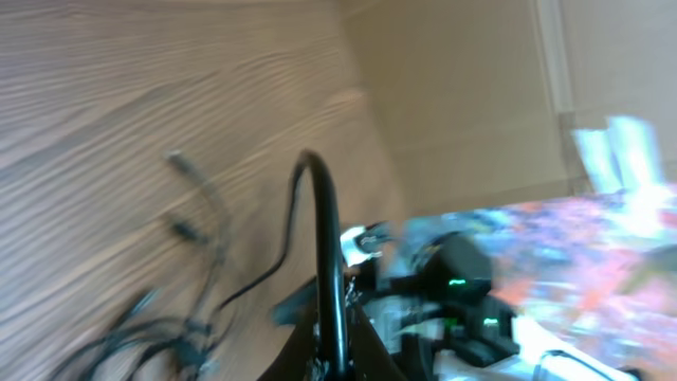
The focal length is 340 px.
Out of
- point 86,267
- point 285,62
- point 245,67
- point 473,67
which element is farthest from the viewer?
point 473,67

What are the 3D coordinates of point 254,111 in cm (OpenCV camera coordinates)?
(-13.1, -12.2, 52.6)

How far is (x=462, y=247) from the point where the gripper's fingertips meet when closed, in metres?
0.312

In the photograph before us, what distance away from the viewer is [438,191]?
99.1cm

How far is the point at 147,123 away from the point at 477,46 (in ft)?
2.360

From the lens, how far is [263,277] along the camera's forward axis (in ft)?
1.568

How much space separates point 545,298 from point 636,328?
0.815 ft

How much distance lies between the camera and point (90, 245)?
0.303 meters

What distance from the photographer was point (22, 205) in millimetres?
268

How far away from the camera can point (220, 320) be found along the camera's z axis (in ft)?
1.330

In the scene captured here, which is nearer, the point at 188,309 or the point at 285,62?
the point at 188,309

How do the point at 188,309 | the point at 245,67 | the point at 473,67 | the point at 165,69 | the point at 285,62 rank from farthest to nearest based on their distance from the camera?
the point at 473,67 → the point at 285,62 → the point at 245,67 → the point at 165,69 → the point at 188,309

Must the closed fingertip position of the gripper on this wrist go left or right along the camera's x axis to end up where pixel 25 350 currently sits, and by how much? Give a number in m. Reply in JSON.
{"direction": "left", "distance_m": 0.233}

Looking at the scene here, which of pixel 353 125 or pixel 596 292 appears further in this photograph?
pixel 596 292

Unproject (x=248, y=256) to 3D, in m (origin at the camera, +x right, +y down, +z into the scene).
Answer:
(-0.123, 0.087, 0.460)

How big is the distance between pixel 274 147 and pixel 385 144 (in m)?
0.492

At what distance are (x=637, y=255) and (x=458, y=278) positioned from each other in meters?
0.866

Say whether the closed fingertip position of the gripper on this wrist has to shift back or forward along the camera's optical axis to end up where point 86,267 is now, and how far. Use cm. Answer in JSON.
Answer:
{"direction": "forward", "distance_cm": 20.1}

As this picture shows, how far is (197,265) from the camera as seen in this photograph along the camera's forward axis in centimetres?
39.2

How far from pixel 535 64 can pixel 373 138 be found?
0.407 metres

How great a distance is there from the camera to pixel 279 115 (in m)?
0.578

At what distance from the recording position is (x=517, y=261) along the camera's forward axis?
1022mm

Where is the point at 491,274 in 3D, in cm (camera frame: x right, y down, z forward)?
(15.9, 8.7, 35.9)

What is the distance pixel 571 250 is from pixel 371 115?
0.672 metres

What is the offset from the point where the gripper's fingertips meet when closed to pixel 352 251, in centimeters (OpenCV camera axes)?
(1.4, 2.9, 26.3)

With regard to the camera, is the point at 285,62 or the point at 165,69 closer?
the point at 165,69

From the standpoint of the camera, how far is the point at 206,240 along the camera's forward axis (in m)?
0.409
